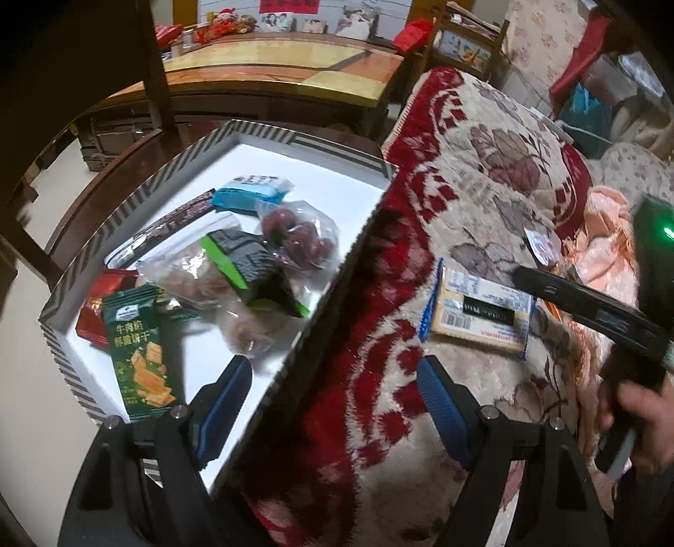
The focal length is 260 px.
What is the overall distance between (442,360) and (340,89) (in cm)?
51.7

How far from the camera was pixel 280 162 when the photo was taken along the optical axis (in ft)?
0.91

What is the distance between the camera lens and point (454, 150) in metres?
0.39

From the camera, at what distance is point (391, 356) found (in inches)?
7.88

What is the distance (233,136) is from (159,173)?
0.392 feet

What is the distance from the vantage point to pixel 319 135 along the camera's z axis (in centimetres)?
31.7

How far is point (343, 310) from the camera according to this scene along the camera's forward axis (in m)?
0.22

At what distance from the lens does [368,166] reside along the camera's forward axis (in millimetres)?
253

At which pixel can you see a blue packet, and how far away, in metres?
(249,194), 0.207 metres

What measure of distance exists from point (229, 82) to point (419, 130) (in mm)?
435

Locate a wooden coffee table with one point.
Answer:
(287, 67)

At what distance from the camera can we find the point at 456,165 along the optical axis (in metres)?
0.35

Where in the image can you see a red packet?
[95, 307]

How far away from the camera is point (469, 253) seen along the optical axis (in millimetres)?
260

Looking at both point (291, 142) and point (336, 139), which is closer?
point (291, 142)

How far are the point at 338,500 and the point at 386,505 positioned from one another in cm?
3.8

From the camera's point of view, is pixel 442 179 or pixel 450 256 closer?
pixel 450 256

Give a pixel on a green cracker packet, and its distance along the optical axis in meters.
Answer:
[141, 349], 0.136 meters

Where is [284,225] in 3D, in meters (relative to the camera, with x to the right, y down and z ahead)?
(-0.033, -0.043, 0.167)

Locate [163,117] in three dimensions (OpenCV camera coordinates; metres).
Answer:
(-0.293, -0.298, 0.296)

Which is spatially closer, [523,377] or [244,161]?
[523,377]
